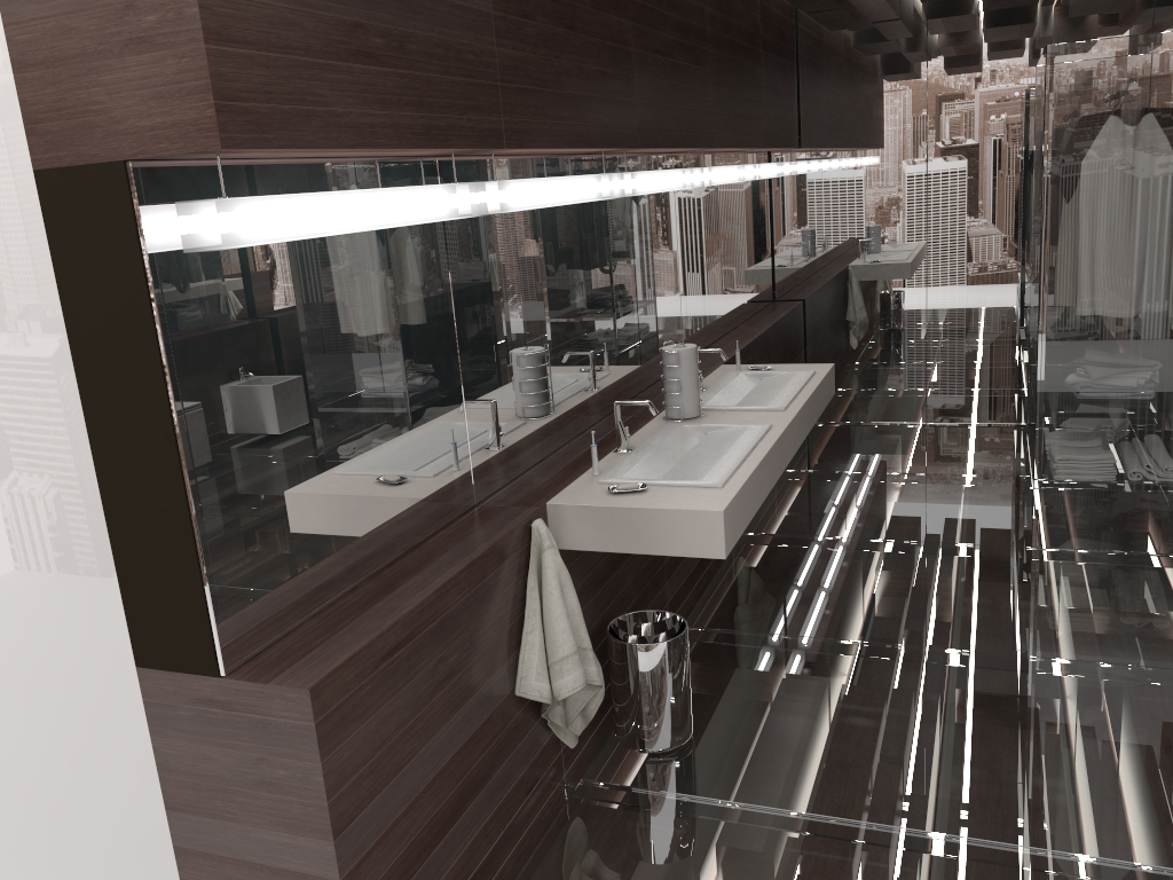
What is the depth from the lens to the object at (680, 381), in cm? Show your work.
Edge pixels: (680, 343), (683, 419)
True size across the view ≈ 26.7 cm
Size in pixels = sqrt((683 - 680)^2 + (419 - 343)^2) = 76 px
Focal length ≈ 1020 px
Distance from the camera = focal length * true size / size in pixels = 1020 * 26.7 / 76 = 358.3 cm
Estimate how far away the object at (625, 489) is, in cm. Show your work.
Edge pixels: (607, 489), (647, 487)
True size across the view ≈ 11.0 cm
Size in pixels = sqrt((647 - 607)^2 + (489 - 487)^2) = 40 px
Distance from the camera = focal length * true size / size in pixels = 1020 * 11.0 / 40 = 280.5 cm
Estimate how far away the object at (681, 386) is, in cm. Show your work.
Edge pixels: (679, 343), (683, 420)
True size across the view ≈ 26.9 cm
Size in pixels = sqrt((683 - 679)^2 + (420 - 343)^2) = 77 px
Distance from the camera = focal length * true size / size in pixels = 1020 * 26.9 / 77 = 356.3 cm
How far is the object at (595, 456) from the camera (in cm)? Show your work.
Edge pixels: (592, 430), (596, 476)
True size across the view ≈ 13.4 cm
Size in pixels = sqrt((596 - 592)^2 + (476 - 430)^2) = 46 px
Distance from the camera = focal length * true size / size in pixels = 1020 * 13.4 / 46 = 297.1 cm
